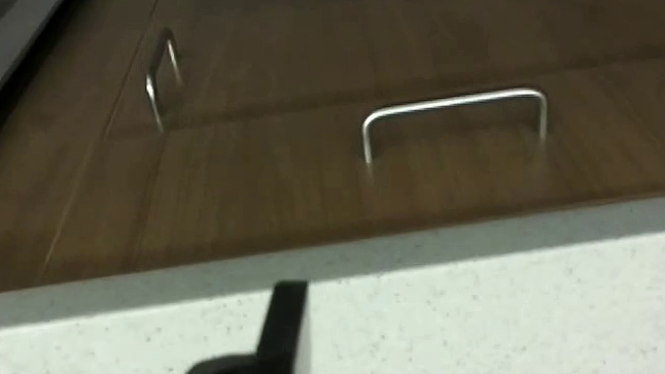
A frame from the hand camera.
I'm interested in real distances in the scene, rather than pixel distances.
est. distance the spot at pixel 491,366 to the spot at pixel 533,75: 8.7 inches.
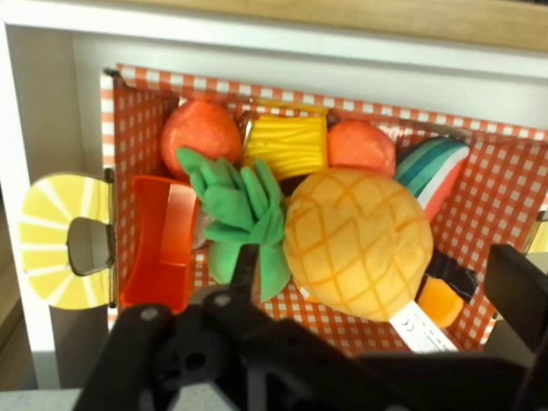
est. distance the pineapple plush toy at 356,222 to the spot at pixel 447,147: 4.1 inches.
